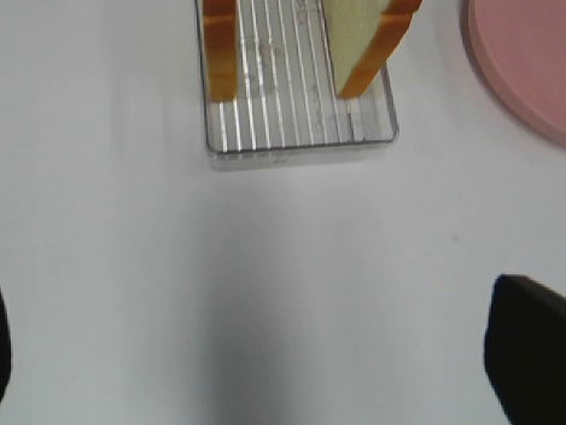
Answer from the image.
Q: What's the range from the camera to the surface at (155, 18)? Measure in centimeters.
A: 45.4
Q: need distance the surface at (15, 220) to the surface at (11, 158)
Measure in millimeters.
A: 45
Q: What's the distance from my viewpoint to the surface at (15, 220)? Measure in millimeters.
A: 401
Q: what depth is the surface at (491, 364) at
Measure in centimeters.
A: 12.5
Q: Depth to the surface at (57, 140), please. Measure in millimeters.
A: 419
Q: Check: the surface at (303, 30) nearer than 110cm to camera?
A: yep
